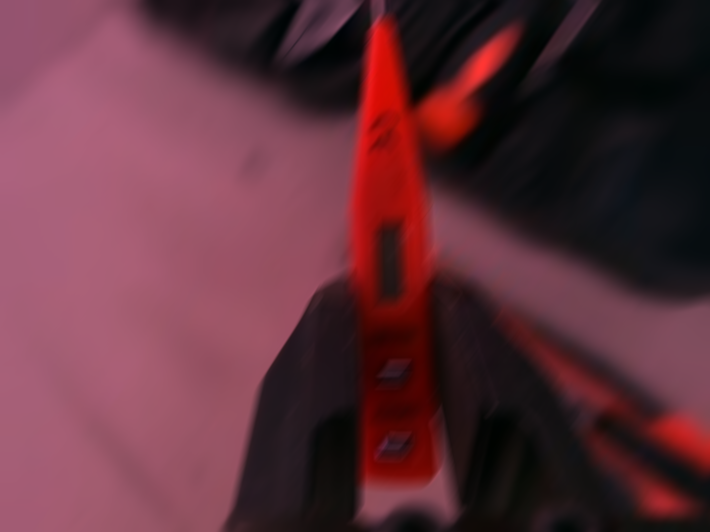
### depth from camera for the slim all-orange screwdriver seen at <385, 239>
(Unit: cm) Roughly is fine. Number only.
9

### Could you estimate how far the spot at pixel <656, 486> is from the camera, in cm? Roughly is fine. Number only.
12

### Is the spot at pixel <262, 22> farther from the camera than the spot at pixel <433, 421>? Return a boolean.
True

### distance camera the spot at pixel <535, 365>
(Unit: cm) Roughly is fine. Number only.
6

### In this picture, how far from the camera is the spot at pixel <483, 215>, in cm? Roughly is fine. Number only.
15

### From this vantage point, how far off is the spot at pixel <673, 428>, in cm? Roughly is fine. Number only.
12

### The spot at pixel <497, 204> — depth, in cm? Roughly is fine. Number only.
14

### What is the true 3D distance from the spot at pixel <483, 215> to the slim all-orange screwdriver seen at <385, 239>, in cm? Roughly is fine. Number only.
7

